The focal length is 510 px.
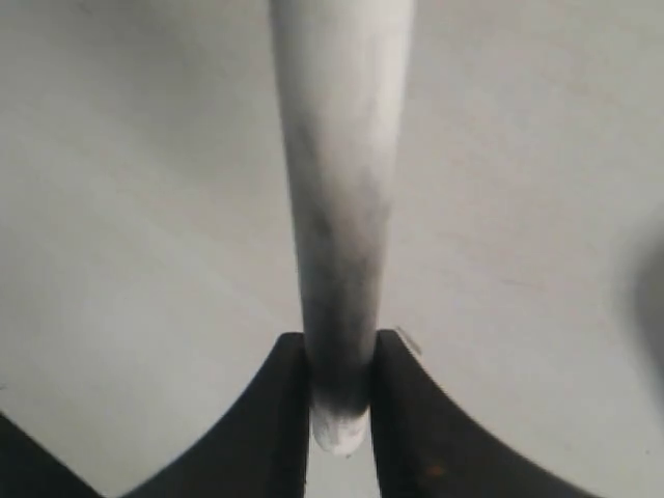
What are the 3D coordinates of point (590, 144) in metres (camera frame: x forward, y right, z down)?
(0.141, 0.071, -0.023)

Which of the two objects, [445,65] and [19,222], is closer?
[445,65]

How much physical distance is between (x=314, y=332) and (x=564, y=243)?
0.095m

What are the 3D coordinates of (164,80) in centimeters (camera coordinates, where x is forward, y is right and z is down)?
(17.9, -5.8, -5.2)

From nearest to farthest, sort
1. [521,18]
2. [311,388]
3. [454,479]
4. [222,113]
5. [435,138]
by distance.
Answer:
1. [454,479]
2. [311,388]
3. [521,18]
4. [435,138]
5. [222,113]

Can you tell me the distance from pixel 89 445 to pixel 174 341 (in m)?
0.109

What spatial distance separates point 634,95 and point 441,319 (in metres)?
0.090

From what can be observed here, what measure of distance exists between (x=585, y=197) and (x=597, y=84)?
0.032 metres

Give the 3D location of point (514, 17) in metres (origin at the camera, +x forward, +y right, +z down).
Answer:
(0.133, 0.047, -0.055)

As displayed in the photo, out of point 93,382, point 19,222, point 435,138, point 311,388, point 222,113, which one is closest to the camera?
point 311,388

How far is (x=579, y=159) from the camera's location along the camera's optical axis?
14.3 centimetres

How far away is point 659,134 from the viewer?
134 mm

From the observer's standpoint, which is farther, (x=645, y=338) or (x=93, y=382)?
(x=93, y=382)

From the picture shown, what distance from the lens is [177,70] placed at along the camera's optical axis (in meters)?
0.175

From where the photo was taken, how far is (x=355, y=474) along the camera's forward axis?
0.736 feet

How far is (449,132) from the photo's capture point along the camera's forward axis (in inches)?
5.99

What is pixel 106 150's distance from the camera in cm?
20.2

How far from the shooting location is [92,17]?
17.8 centimetres

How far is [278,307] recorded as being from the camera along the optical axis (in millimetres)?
204

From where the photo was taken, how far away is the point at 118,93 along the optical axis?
0.617 ft

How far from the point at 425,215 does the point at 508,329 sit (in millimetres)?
49

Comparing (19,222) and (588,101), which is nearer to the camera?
(588,101)

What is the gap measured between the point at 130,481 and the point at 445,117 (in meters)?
0.263
